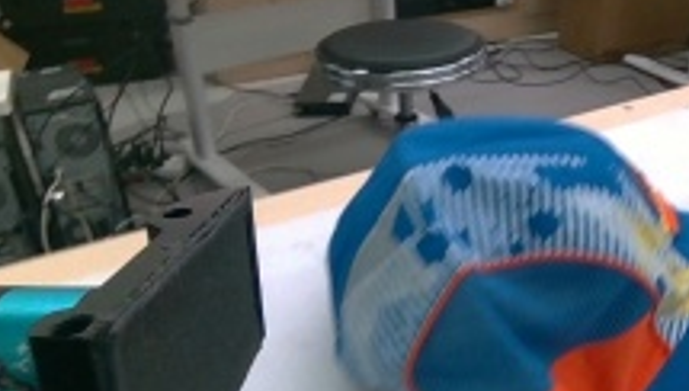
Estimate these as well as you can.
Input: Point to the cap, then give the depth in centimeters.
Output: (539, 302), 23.4cm
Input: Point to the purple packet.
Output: purple packet not found
